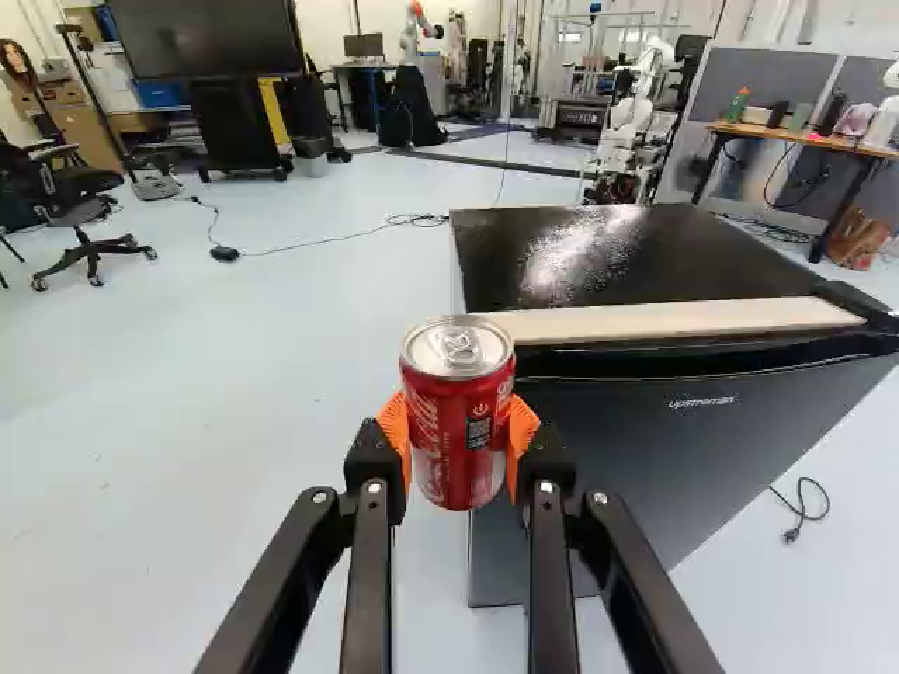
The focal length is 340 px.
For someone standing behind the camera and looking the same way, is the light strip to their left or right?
right
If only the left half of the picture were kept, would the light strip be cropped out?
yes
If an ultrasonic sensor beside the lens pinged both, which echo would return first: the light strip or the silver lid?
the silver lid
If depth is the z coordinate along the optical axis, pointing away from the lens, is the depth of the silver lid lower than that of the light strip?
yes
